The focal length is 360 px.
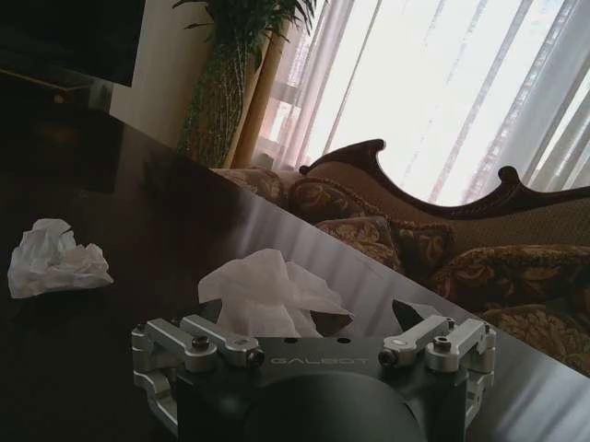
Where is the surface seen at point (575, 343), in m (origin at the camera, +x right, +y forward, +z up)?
(0.781, 0.981, -0.332)

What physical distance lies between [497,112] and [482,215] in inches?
30.08

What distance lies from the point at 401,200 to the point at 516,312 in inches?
26.19

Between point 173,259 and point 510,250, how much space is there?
125.3 centimetres

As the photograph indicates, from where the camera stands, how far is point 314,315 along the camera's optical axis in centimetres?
28.9

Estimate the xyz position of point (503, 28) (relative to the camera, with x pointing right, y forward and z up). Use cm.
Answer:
(109.1, 183.5, 100.4)

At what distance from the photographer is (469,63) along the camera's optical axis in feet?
6.341

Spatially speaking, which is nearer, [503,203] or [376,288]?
[376,288]

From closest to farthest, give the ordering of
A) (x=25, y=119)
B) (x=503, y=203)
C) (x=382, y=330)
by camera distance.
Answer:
(x=382, y=330)
(x=25, y=119)
(x=503, y=203)

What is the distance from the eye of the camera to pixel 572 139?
1.739 m

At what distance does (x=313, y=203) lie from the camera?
1533mm

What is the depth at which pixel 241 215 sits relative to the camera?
448 mm

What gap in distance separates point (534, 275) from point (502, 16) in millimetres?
1441

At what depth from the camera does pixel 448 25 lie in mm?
1967

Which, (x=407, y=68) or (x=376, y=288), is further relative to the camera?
(x=407, y=68)

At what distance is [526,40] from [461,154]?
61.9 cm

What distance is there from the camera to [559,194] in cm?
132.8

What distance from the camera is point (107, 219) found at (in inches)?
12.72

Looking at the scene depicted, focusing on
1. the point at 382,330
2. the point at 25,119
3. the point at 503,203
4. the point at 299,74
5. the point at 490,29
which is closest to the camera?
the point at 382,330

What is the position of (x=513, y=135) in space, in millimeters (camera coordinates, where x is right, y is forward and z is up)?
(1155, 1864, 455)

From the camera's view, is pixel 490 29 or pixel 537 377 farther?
pixel 490 29

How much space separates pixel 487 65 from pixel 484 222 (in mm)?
976

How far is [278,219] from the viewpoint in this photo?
1.564 ft
